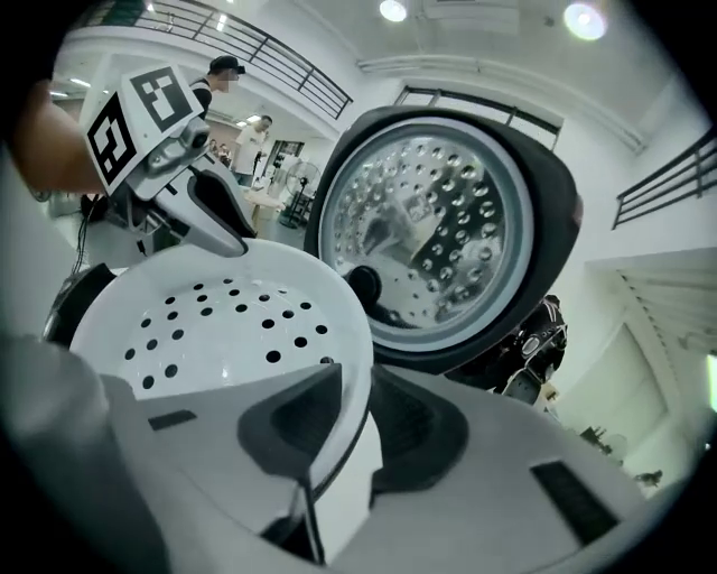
The point at column 447, row 144 or the point at column 374, row 232, which one's closer? -> point at column 447, row 144
How far is the point at column 309, row 150 beyond the point at column 473, row 303 as seen from the camera? Report lengths in inches. -> 159.8
please estimate depth for the point at column 308, row 172
Report lengths in inches. -> 149.1
I need to know: is the point at column 387, row 153 over 13 inches from the camera? (yes/no) -> No
Based on this photo, what's the distance between the point at column 309, row 150 and the point at column 473, row 303? Report lengths in inches. -> 231.4
Tell me the distance between the point at column 374, row 232 and the point at column 308, row 172. Report lengths in inches. -> 186.5
